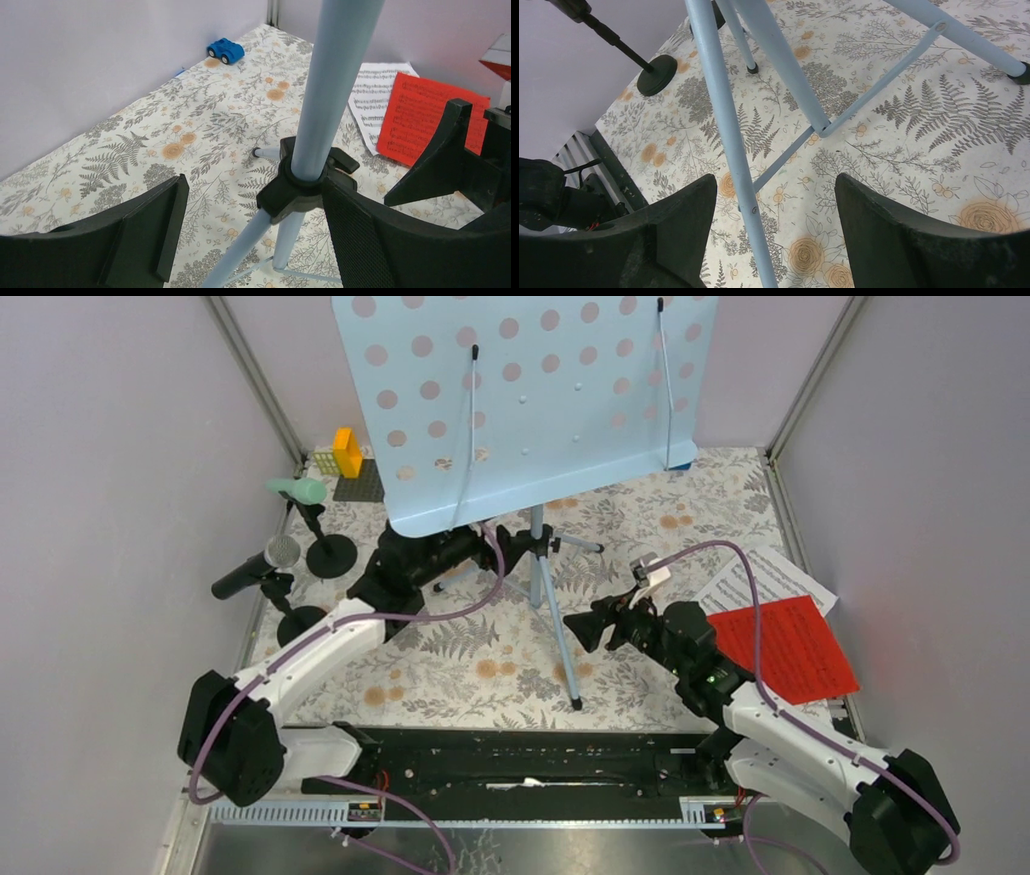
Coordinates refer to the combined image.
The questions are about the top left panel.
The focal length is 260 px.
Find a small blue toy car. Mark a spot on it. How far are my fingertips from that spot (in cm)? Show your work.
Where the fingertips would meet: at (252, 179), depth ≈ 14.9 cm
Small blue toy car: at (225, 50), depth ≈ 66.1 cm
Forward = object depth − fingertip depth = 66.1 − 14.9 = 51.2 cm
Right of the fingertips ≈ -7.7 cm
Down from the fingertips ≈ -26.5 cm
Distance = √(forward² + right² + down²) = √(51.2² + (-7.7)² + (-26.5)²) = 58.2 cm
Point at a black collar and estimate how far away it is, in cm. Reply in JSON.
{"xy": [301, 180], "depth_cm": 15.2}
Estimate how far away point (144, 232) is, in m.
0.09
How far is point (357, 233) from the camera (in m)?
0.10
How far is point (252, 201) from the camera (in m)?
0.44
